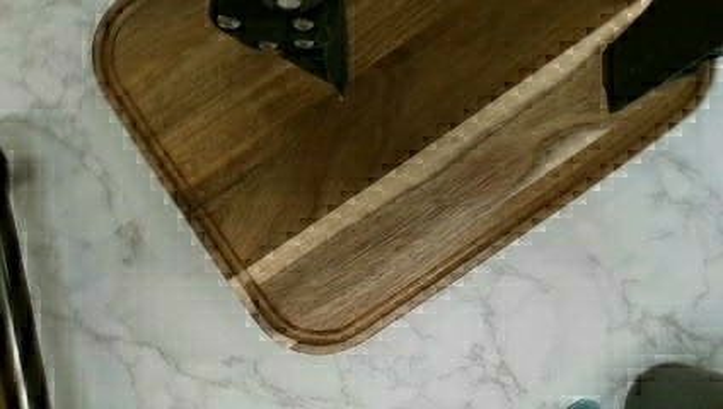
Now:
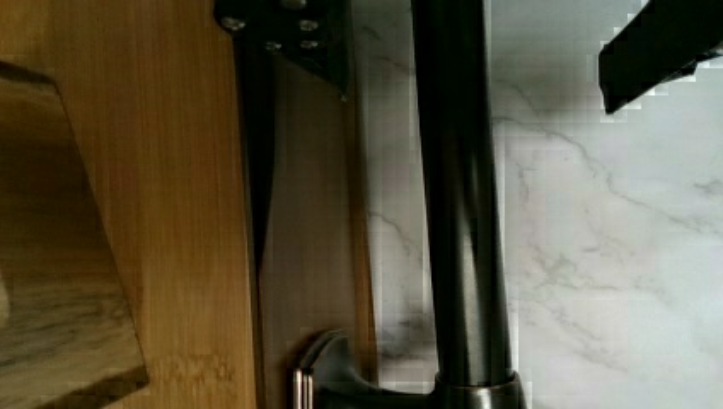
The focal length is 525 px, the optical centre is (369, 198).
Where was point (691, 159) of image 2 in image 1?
[217, 347]
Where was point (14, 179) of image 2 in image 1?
out of view
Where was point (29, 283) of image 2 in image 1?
out of view
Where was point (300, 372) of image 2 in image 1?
out of view
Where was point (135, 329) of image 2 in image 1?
out of view
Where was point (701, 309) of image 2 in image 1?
out of view
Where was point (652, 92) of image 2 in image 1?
[192, 313]
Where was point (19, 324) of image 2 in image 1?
out of view
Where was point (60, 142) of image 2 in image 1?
out of view
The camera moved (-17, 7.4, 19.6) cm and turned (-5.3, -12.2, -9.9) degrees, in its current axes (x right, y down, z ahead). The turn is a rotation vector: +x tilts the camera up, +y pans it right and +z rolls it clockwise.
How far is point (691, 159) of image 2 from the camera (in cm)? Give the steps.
Same point in image 1: (217, 347)
Lens distortion: small
Corrected for the turn = (217, 347) rotated by (5.3, 12.2, 9.9) degrees = (316, 274)
Disparity in x = 316 − 691 = -375 px
Pixels from centre = 316 − 369 = -53 px
Depth = (focal length × move right − pixels from centre × move ahead) / disparity = (525 × (-17) − (-53) × 19.6) / (-375) = (-8925 − (-1038.8)) / (-375) = -7886.2 / (-375) = 21.0 cm
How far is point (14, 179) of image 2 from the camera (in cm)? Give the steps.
Same point in image 1: out of view, so can't triangulate
Estimated depth ≈ 10.8 cm
